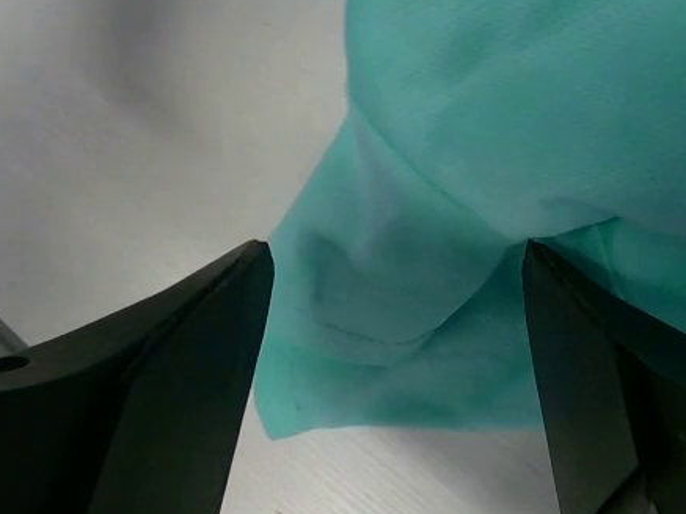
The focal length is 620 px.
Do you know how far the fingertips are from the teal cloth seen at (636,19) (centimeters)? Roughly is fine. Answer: 8 centimeters.
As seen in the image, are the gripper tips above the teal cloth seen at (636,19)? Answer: No.
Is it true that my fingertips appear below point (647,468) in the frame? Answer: No.
